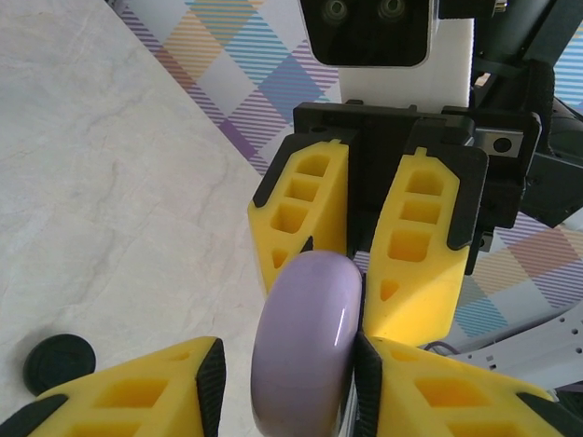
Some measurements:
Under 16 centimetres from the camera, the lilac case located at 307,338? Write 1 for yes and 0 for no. 1
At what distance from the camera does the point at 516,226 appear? 66.8 centimetres
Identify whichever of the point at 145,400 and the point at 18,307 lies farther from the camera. The point at 18,307
